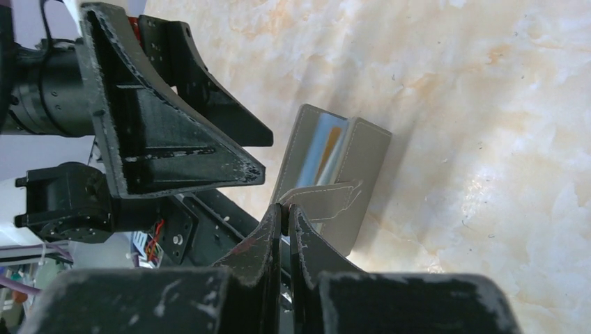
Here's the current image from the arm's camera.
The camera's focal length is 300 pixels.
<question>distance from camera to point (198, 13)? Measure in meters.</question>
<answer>0.436 m</answer>
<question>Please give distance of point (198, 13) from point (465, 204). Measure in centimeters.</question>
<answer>42.8 cm</answer>
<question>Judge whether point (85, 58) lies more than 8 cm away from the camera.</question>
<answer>yes</answer>
